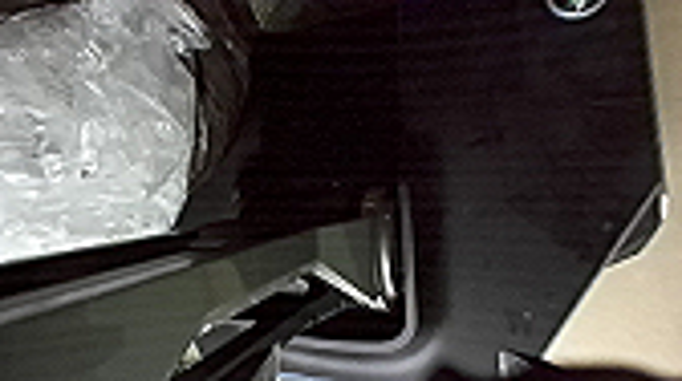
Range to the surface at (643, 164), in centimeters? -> 33.6 cm
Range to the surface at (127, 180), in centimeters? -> 23.3 cm
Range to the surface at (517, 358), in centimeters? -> 10.4 cm
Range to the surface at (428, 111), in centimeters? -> 40.3 cm
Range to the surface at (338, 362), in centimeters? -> 43.3 cm
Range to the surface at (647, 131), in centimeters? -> 33.5 cm
